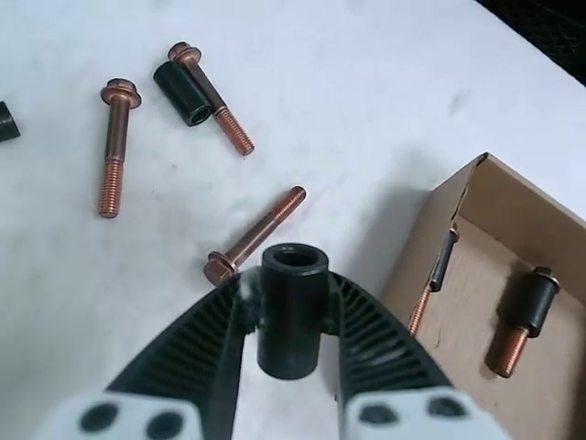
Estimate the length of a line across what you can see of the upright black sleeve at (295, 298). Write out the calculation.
True size ≈ 4.1 cm
Endpoints: (293, 380), (298, 244)
Size in pixels = √((298 - 293)² + (380 - 244)²) = 136 px
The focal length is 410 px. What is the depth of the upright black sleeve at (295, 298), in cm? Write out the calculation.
Distance = focal length · true size / size in pixels = 410 · 4.1 / 136 = 12.4 cm
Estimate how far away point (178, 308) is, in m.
0.201
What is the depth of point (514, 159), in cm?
32.7
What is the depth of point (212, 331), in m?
0.102
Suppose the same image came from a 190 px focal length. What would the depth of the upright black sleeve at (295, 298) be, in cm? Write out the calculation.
Distance = focal length · true size / size in pixels = 190 · 4.1 / 136 = 5.7 cm
